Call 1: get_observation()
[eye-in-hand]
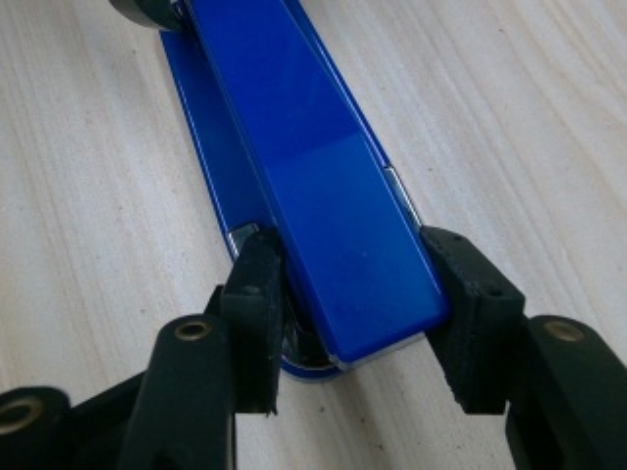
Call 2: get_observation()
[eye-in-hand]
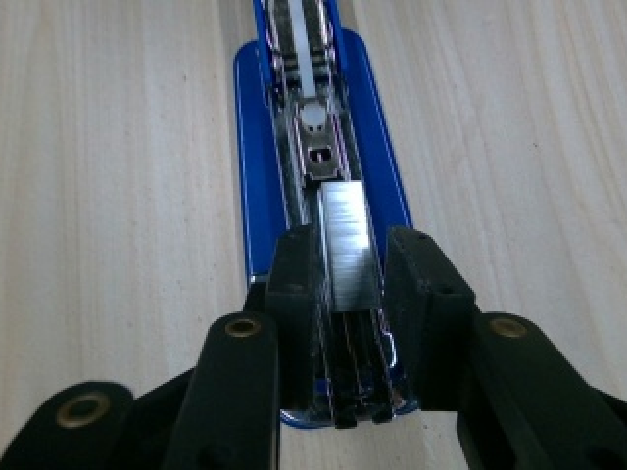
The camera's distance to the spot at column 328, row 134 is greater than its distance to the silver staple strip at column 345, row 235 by two centimetres.
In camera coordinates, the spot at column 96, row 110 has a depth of sixteen centimetres.
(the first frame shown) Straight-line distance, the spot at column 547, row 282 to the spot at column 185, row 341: twelve centimetres.
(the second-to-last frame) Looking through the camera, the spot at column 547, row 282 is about thirteen centimetres away.
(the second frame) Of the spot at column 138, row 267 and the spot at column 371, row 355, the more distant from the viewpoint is the spot at column 138, row 267.
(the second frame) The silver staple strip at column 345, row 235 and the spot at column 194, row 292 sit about seven centimetres from each other.
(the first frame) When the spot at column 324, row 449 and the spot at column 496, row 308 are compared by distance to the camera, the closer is the spot at column 496, row 308.
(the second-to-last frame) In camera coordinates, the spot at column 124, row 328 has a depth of thirteen centimetres.
